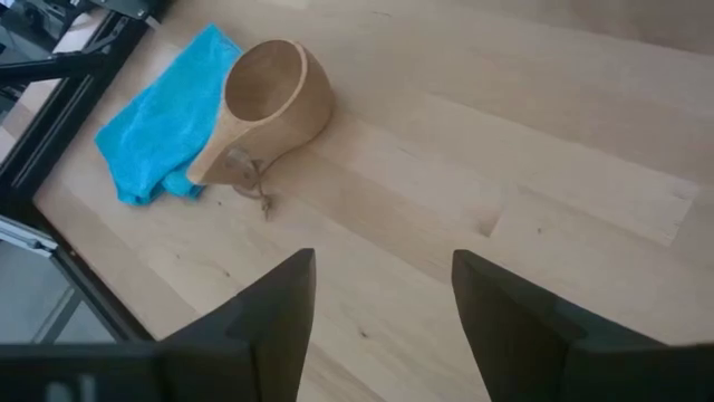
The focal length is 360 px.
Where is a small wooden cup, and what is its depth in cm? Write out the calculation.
Pixel: (263, 133)
Edge pixels: (241, 187), (300, 45)
Apparent size = √((300 - 241)² + (187 - 45)²) = 154 px
Physical size ≈ 14.2 cm
Depth = focal length × physical size / apparent size = 360 × 14.2 / 154 = 33.2 cm
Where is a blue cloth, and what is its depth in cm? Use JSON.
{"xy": [152, 140], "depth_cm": 43.9}
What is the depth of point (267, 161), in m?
0.36
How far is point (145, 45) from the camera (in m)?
0.52
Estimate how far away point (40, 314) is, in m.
0.43
